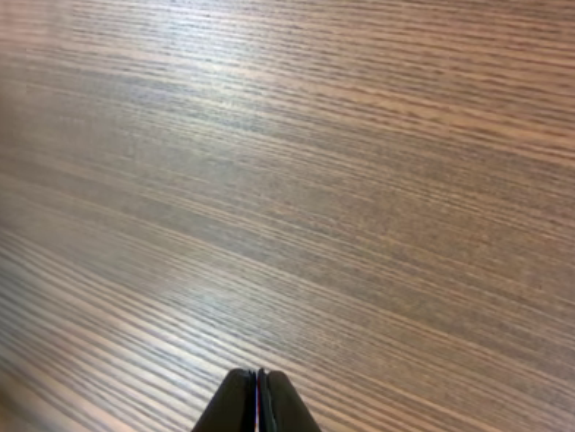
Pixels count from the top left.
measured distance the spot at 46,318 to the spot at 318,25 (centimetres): 26.2
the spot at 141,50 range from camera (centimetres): 25.7
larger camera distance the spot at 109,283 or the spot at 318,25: spot at 109,283
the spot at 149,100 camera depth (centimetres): 26.0
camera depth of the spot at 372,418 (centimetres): 23.8
